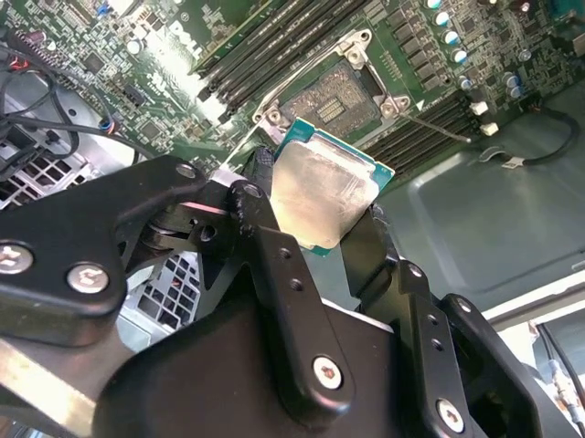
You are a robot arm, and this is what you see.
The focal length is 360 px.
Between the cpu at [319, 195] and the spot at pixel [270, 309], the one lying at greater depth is the cpu at [319, 195].
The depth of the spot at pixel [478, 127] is 10.5 inches.
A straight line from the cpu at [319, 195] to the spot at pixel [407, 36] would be 6.4 inches long.
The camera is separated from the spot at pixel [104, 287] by 2.4 inches.
